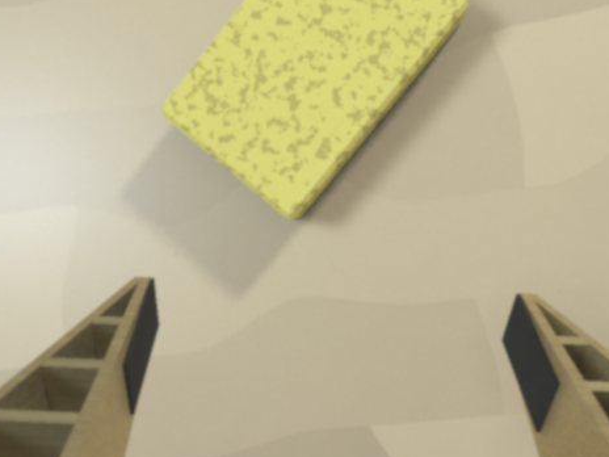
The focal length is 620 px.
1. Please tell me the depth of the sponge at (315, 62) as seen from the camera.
Approximately 9.7 inches.
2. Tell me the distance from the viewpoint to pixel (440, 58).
It's about 10.6 inches away.
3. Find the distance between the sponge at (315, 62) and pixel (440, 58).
Just about 2.3 inches.
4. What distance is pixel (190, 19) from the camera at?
Approximately 11.0 inches.
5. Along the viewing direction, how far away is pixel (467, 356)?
The camera is 10.5 inches from pixel (467, 356).
